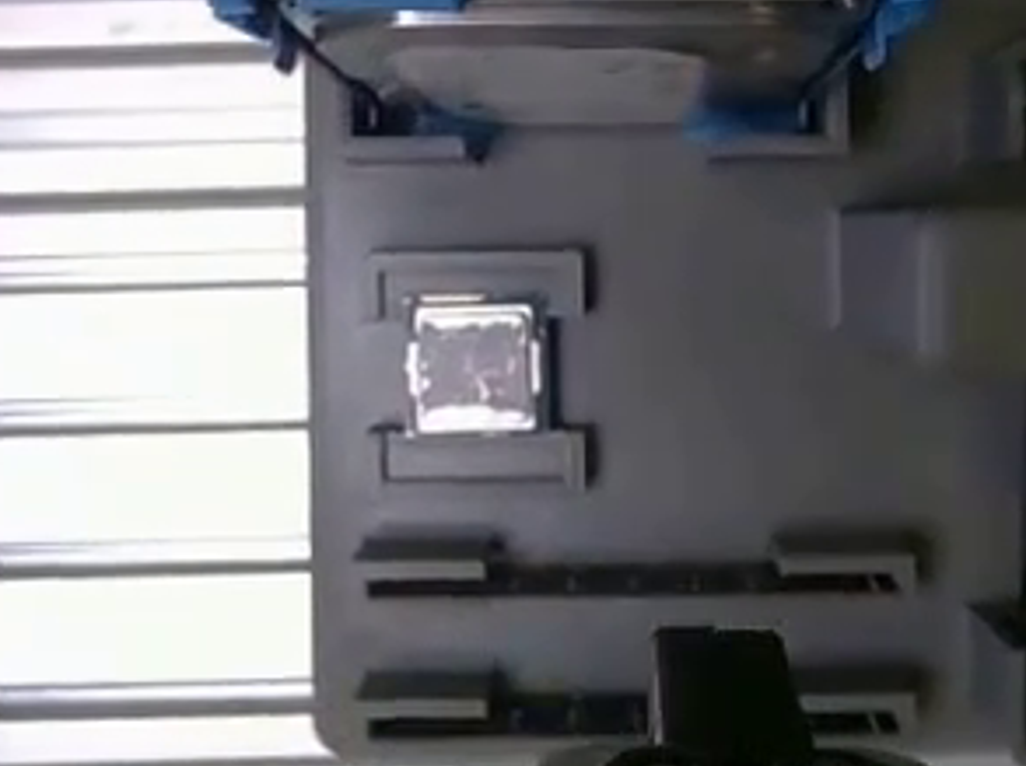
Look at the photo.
The real width of the square silver processor chip is roughly 3.4 cm.
